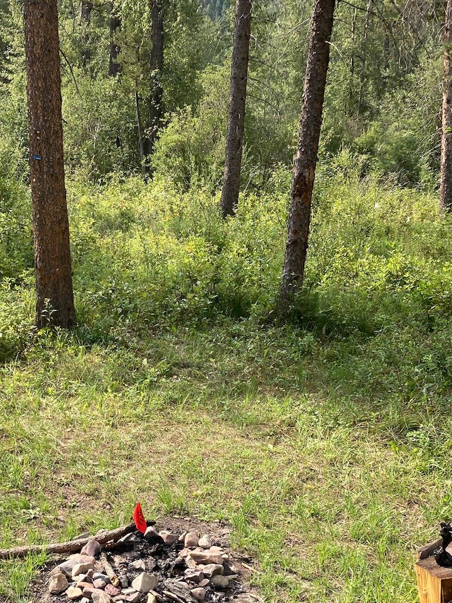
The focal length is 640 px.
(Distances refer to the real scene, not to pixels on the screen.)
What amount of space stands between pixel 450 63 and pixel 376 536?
466 cm

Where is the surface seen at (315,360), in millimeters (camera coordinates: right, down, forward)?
(1015, 690, 7486)

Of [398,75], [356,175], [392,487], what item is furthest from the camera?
[398,75]

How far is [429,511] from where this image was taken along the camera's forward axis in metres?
4.48

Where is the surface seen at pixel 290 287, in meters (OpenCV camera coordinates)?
(0.82, -0.15, 8.53)

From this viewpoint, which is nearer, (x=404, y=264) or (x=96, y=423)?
(x=96, y=423)

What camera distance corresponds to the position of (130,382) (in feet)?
22.0

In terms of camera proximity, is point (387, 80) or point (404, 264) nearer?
point (404, 264)

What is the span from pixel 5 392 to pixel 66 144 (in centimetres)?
1533

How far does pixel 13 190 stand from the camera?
13.0m

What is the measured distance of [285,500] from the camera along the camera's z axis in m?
4.65

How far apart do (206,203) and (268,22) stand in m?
5.10

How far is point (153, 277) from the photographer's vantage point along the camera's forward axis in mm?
9513

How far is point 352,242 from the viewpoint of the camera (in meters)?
12.0

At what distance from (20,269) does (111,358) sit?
3.17 metres

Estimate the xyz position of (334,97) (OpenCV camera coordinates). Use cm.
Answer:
(481, -911, 3119)

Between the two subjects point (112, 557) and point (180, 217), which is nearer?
point (112, 557)

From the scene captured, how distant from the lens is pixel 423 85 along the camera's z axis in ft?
72.1

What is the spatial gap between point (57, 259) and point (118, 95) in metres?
15.2

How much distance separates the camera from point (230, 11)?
1789 centimetres

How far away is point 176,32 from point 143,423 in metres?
18.7

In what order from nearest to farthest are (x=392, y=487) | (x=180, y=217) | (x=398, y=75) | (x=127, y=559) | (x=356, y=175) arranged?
(x=127, y=559)
(x=392, y=487)
(x=180, y=217)
(x=356, y=175)
(x=398, y=75)

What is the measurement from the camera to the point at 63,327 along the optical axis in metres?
7.70
